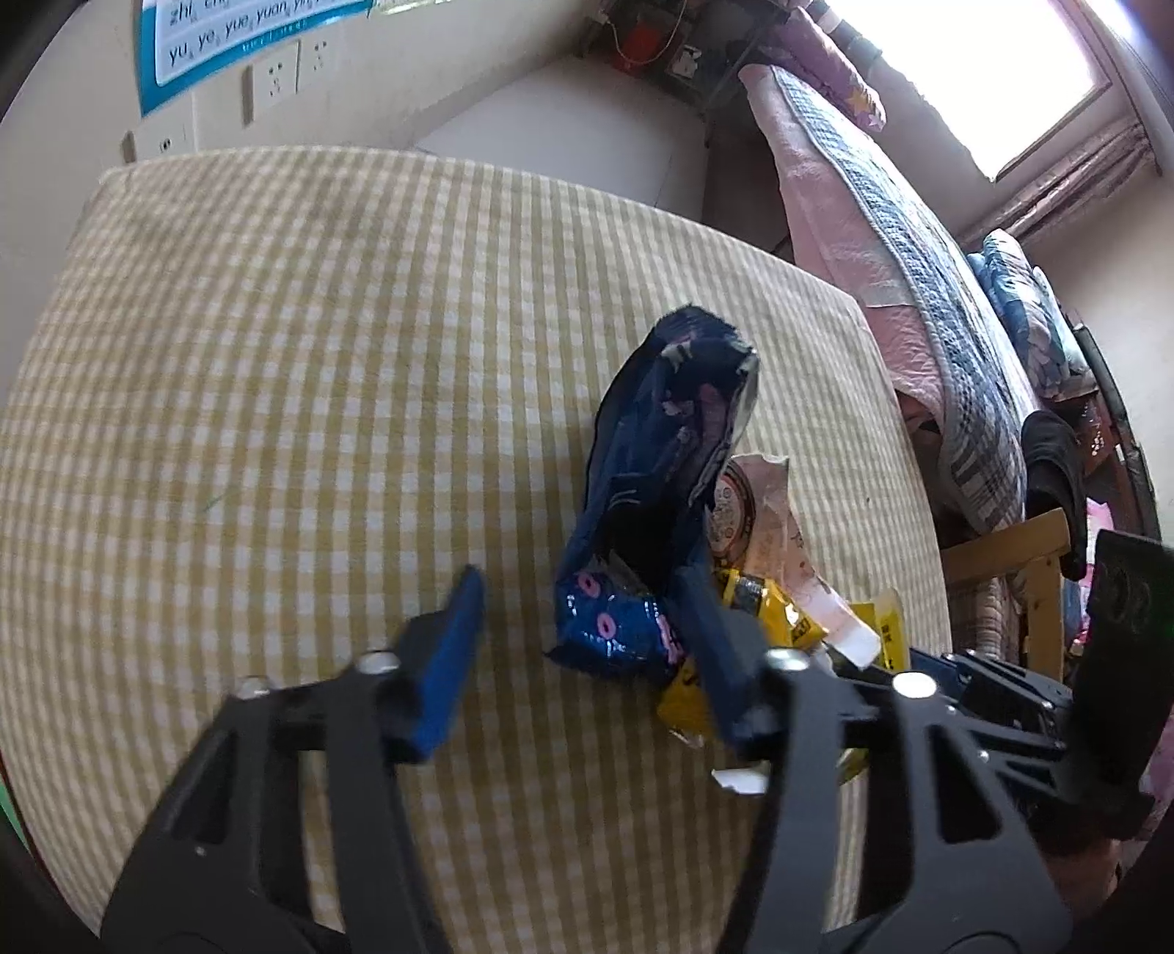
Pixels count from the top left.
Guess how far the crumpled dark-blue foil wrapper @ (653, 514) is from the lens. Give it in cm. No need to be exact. That's 13 centimetres.
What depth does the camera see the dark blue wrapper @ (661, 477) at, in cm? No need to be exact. That's 12 centimetres.
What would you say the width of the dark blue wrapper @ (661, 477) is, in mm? Around 38 millimetres across.
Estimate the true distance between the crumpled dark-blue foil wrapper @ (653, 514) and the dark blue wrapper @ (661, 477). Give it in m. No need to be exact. Around 0.01 metres, point to point.
